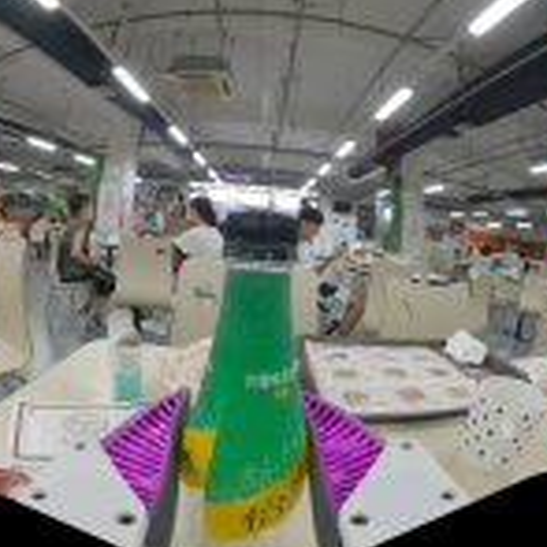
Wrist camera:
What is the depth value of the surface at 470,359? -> 0.53 meters
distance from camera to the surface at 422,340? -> 0.65 meters
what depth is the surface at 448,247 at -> 6.64 meters
